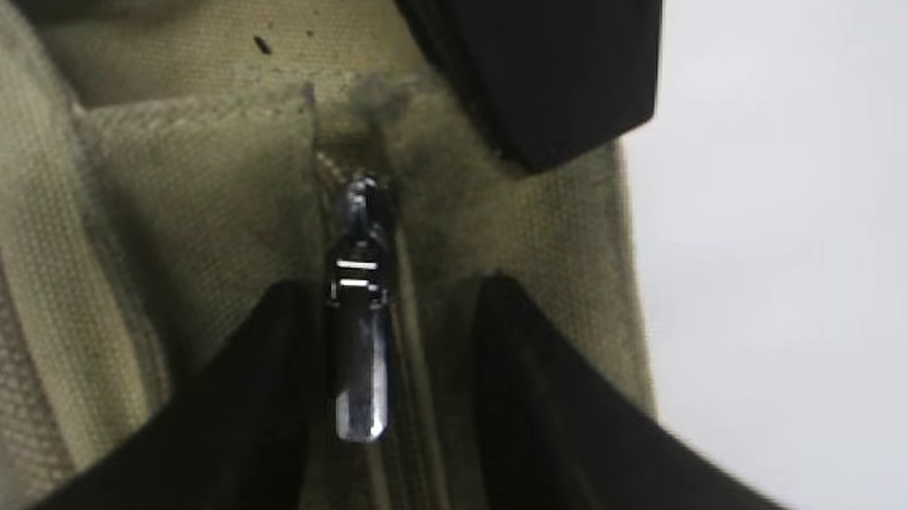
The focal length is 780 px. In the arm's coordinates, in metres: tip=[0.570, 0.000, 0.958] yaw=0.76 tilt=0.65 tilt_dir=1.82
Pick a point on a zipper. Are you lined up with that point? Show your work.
Zipper: at (362, 365)
Spot straight below the gripper: (397, 348)
Offset right in the picture ≈ -0.007 m
Offset up in the picture ≈ -0.002 m
Picture right, in the arm's axes = (cos(yaw), sin(yaw)) = (cos(0.76), sin(0.76)) = (0.725, 0.689)
Picture up, in the arm's axes = (-sin(yaw), cos(yaw)) = (-0.689, 0.725)
Move = offset right × picture right + offset up × picture up = -0.007 × (0.725, 0.689) + (-0.002) × (-0.689, 0.725) = (-0.004, -0.006) m
Goal = tip + move = (0.570, 0.000) + (-0.004, -0.006) = (0.566, -0.006) m
Distance to move = √((-0.004)² + (-0.006)²) = 0.007 m
Lined up (within 0.02 m)? 0.007 < 0.02, so yes
